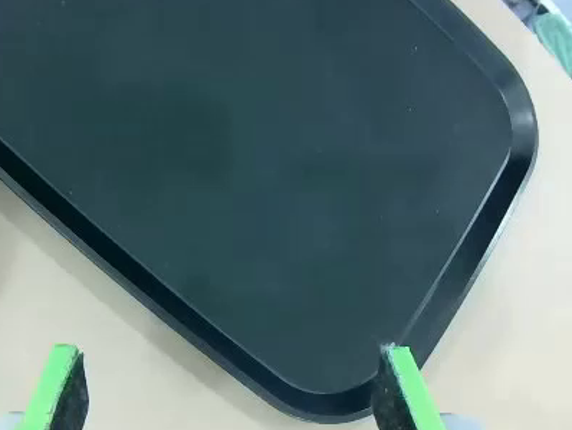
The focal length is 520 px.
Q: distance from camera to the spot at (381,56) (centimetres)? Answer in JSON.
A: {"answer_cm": 30.3}
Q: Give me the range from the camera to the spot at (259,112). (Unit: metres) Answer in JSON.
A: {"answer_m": 0.276}
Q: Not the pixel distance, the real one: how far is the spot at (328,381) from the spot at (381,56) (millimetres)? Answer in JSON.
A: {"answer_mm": 191}
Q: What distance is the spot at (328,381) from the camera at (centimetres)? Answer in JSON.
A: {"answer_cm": 26.9}
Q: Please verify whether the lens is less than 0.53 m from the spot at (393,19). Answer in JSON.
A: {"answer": true}
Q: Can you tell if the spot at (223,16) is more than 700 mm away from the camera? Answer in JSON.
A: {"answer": false}
